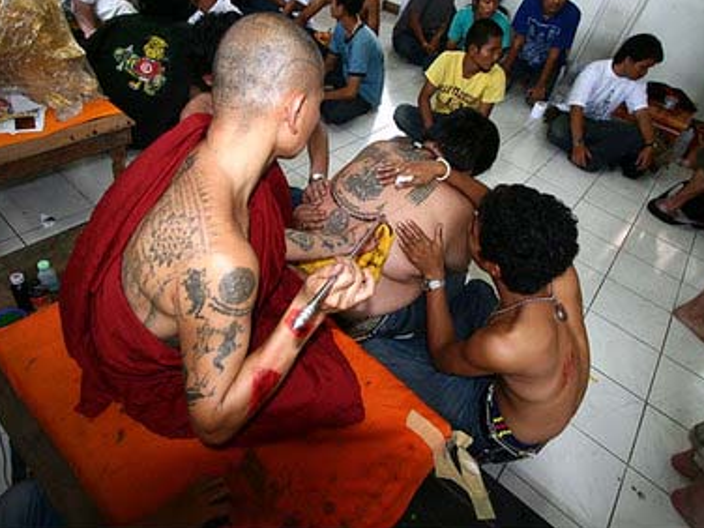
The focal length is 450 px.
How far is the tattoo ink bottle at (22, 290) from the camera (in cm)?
160.7
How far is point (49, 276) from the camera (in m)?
1.651
